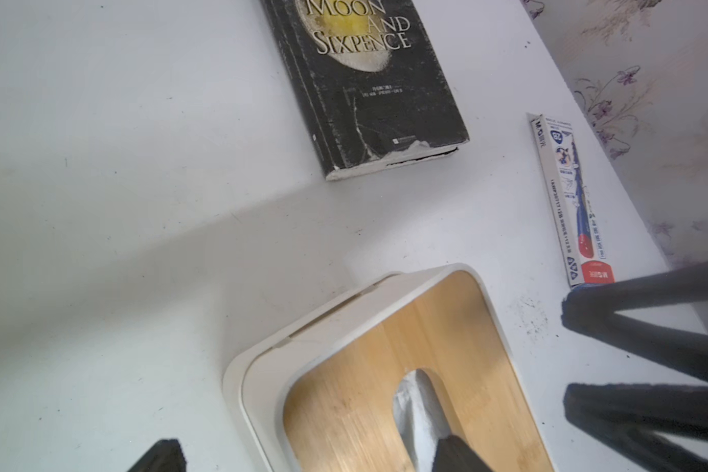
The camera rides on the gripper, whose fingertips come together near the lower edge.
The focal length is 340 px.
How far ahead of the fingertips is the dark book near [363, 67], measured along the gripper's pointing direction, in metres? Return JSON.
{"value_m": 0.272}
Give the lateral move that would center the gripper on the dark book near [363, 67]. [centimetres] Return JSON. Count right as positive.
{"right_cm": 4.5}
